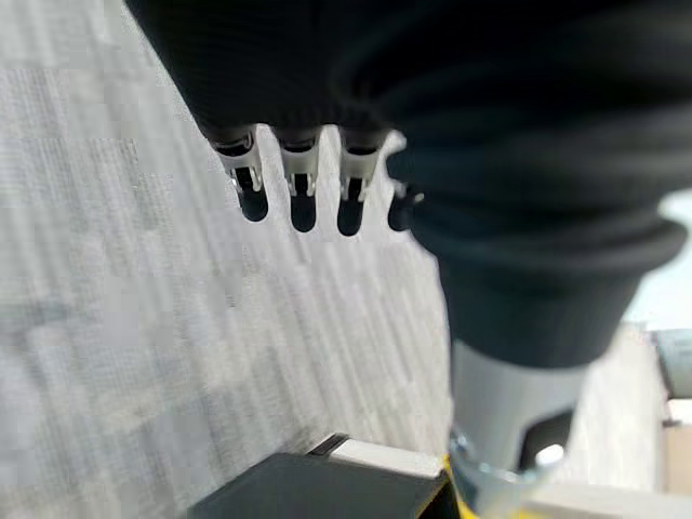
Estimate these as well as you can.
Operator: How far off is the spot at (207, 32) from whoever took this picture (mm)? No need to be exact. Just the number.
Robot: 63
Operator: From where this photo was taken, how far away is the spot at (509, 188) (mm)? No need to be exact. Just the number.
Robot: 69
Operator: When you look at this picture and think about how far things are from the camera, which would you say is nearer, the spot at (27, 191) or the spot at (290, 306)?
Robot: spot at (27, 191)
